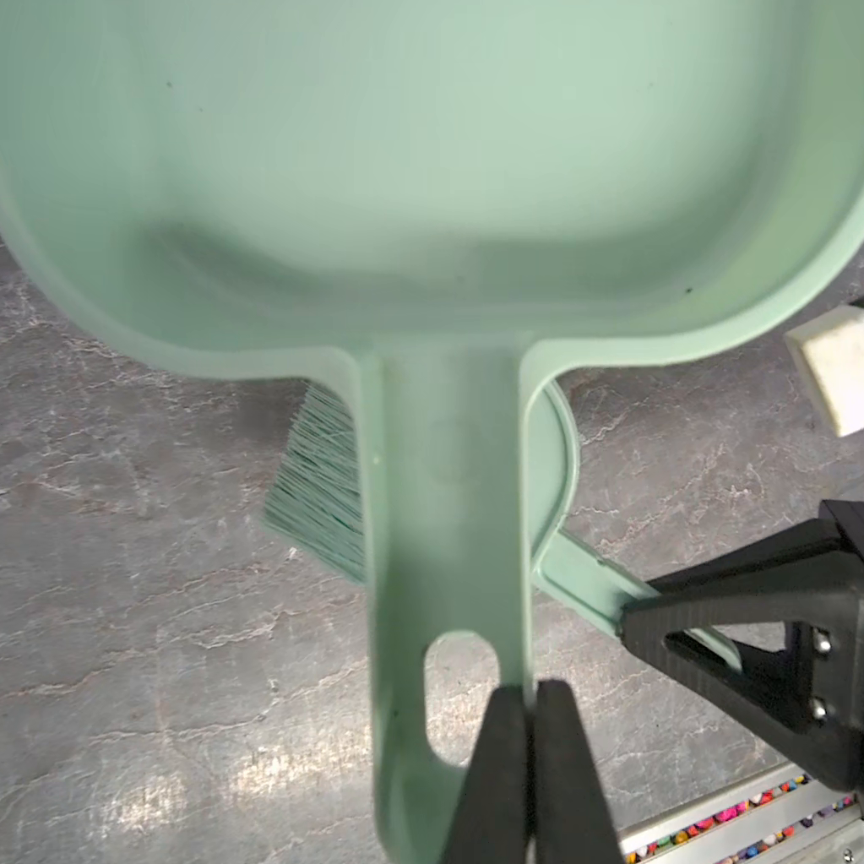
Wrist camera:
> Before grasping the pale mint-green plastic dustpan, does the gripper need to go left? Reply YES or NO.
YES
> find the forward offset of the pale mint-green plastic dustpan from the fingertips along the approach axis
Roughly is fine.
Along where the gripper points, the separation between its tips and the pale mint-green plastic dustpan is 3 in.
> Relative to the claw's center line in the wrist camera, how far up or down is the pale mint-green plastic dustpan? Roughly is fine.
In the eye-in-hand camera, the up/down gap between the gripper's aim and the pale mint-green plastic dustpan is 3 in up.
